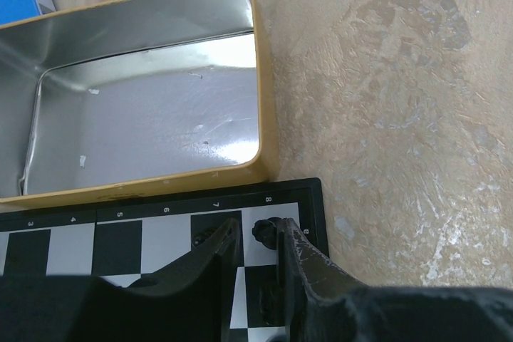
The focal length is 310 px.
### Operator check: the board at (112,240) left or right of TCP?
A: left
B: right
A

### Teleop check — nudging the hand 0.03 meters forward, would it still be short of the board at (112,240)?
A: Yes
B: No
B

